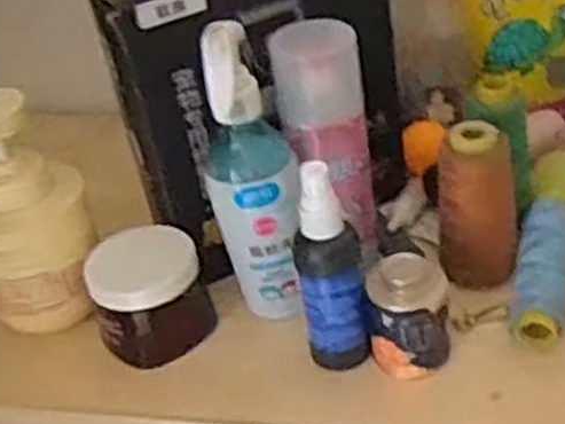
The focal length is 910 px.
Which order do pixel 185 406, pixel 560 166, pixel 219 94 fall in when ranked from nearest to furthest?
pixel 219 94, pixel 185 406, pixel 560 166

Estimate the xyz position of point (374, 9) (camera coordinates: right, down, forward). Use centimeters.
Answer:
(6.0, -13.2, 58.7)

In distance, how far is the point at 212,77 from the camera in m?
0.486

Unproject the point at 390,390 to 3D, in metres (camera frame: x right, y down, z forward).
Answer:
(0.063, 0.104, 0.525)

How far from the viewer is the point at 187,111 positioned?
552 mm

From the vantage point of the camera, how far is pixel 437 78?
2.198 feet

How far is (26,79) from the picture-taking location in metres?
0.841

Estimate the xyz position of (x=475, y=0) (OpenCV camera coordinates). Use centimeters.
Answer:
(14.4, -15.9, 67.3)

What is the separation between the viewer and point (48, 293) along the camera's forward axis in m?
0.578

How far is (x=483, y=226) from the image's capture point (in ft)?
1.819

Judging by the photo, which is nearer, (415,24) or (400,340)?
(400,340)

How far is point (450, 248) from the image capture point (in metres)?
0.572

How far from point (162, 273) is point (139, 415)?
0.087m

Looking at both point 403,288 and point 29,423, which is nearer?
point 403,288

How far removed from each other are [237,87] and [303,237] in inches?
3.55

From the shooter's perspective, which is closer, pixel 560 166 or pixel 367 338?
pixel 367 338

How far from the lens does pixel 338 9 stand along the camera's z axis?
1.877 ft

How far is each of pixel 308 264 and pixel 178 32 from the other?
0.156 m

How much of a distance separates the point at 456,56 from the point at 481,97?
0.117 m

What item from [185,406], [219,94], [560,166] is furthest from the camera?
[560,166]

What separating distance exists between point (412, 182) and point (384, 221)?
4.6 centimetres

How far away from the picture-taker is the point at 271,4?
55.3 centimetres

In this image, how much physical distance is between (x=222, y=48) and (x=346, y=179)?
124 millimetres
